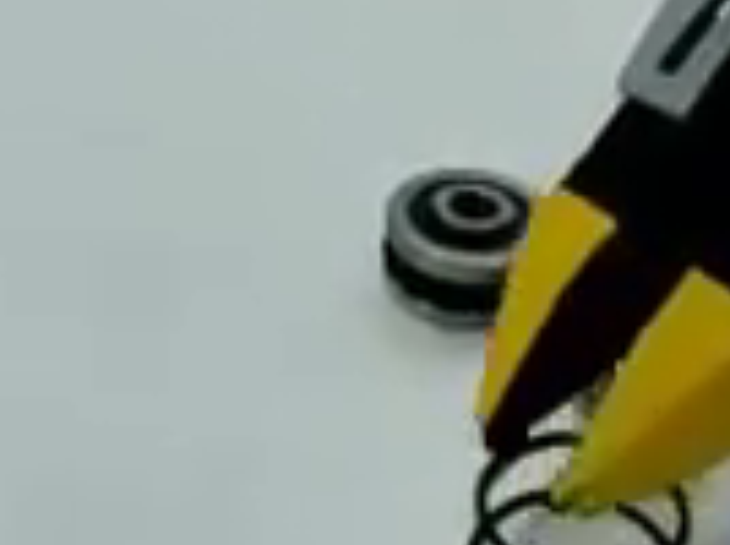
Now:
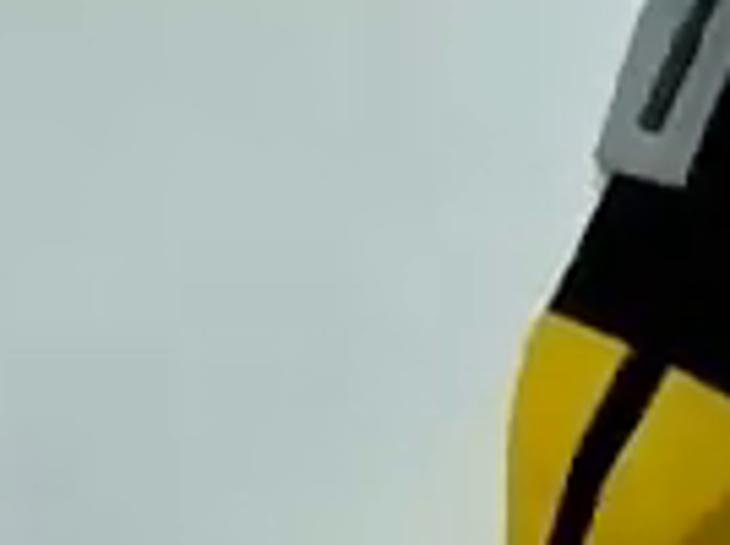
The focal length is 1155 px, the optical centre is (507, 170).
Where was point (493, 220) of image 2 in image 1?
[597, 37]
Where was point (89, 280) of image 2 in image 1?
[347, 11]
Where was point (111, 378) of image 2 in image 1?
[348, 59]
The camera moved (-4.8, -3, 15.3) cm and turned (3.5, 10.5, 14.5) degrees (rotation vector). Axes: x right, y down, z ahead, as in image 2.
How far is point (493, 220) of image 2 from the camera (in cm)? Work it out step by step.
Same point in image 1: (597, 37)
Lens distortion: small
Corrected for the turn = (597, 37) rotated by (-3.5, -10.5, -14.5) degrees = (360, 116)
Shift in x = 360 − 493 = -133 px
Pixels from centre = 360 − 507 = -147 px
Depth = (focal length × move right − pixels from centre × move ahead) ÷ shift = (1155 × (-4.8) − (-147) × 15.3) ÷ (-133) = (-5544 − (-2249.1)) ÷ (-133) = -3294.9 ÷ (-133) = 24.8 cm
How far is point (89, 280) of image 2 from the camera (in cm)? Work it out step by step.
Same point in image 1: (347, 11)
Lens distortion: too large to triangulate
Depth by eye ≈ 23.5 cm
